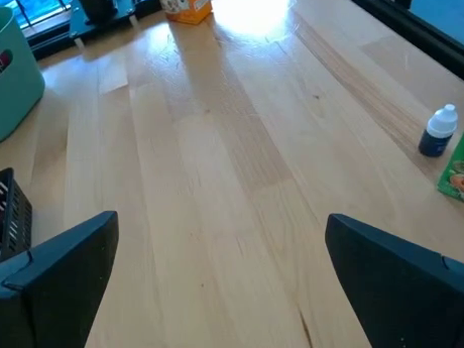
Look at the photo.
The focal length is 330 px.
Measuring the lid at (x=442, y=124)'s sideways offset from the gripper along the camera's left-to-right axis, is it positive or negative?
Positive.
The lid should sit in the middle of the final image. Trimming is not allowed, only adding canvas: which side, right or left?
Right.
